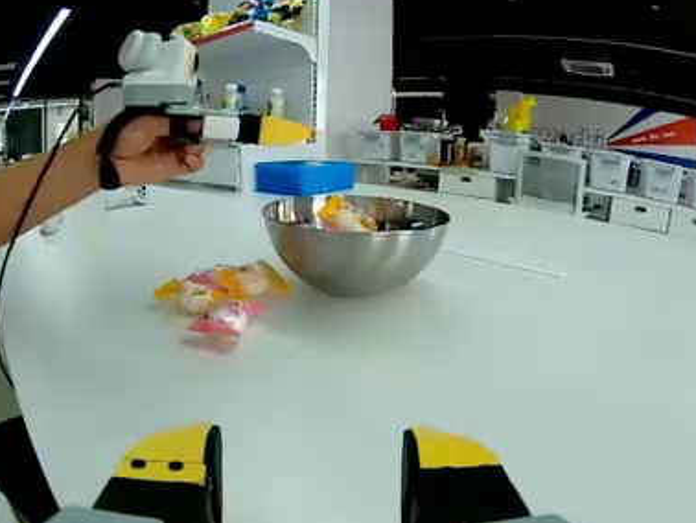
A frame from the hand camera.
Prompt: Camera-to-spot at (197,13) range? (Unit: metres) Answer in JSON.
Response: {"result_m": 3.656}

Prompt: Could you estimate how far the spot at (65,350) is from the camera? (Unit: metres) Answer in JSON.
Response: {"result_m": 0.263}

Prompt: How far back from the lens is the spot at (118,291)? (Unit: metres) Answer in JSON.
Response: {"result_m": 0.390}

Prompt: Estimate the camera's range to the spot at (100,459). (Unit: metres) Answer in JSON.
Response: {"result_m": 0.167}

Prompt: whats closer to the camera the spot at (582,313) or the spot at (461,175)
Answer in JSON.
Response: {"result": "spot at (582,313)"}

